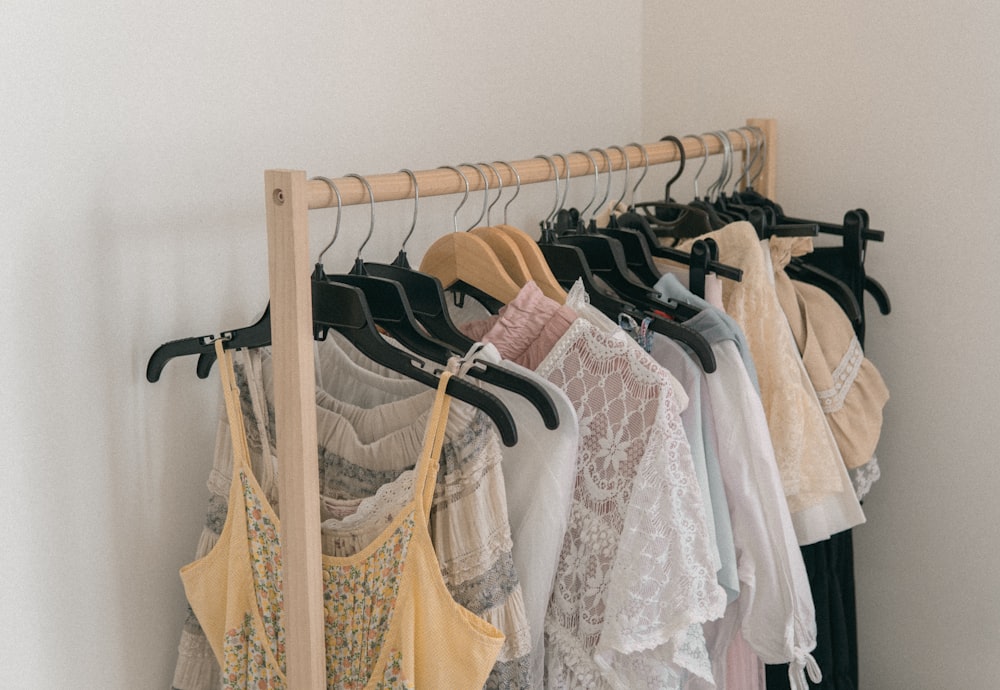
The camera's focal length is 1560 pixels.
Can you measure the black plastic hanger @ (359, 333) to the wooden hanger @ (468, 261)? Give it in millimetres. approx 233 mm
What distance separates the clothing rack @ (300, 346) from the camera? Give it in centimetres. Somewhere near 171.0 cm.
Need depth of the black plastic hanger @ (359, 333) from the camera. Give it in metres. I'd estimate 1.759 m.
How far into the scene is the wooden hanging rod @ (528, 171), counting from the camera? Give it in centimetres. The camera is 200.2 cm from the wooden hanging rod @ (528, 171).
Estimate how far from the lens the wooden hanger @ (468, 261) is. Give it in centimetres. Close to 193.8 cm.
